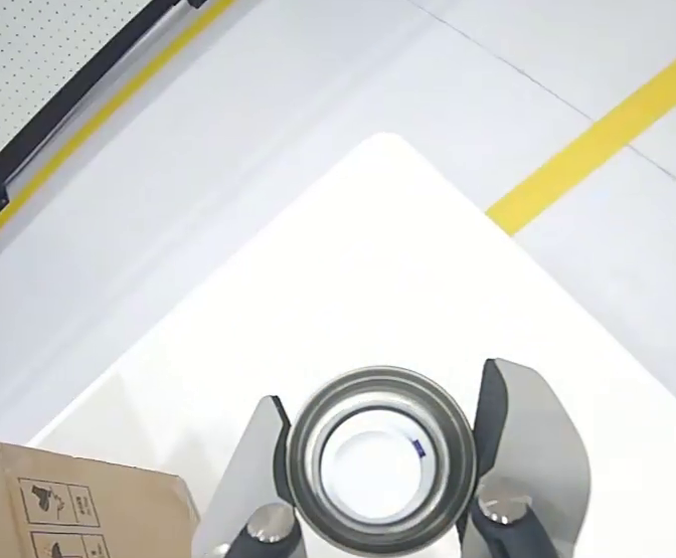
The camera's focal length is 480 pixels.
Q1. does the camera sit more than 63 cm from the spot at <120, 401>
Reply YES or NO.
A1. NO

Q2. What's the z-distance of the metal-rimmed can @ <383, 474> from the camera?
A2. 9.2 cm

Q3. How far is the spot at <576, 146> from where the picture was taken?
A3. 108.7 cm

